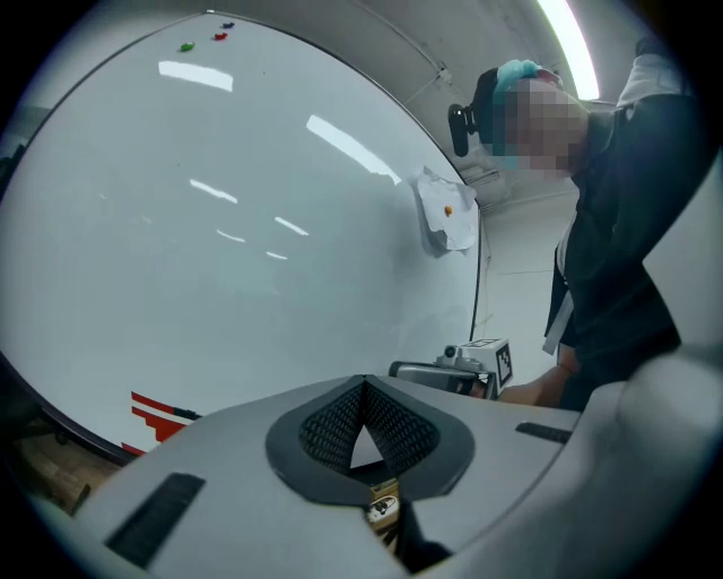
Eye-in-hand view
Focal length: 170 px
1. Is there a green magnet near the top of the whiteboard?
Yes, there is.
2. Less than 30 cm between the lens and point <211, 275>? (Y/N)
Y.
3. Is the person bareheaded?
No, the person is wearing headgear with a black device on the front.
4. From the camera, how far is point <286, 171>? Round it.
19 cm.
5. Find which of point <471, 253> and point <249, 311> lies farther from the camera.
Point <471, 253>.
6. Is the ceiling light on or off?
The ceiling light is on.
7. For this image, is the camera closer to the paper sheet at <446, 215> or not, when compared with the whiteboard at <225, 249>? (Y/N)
N.
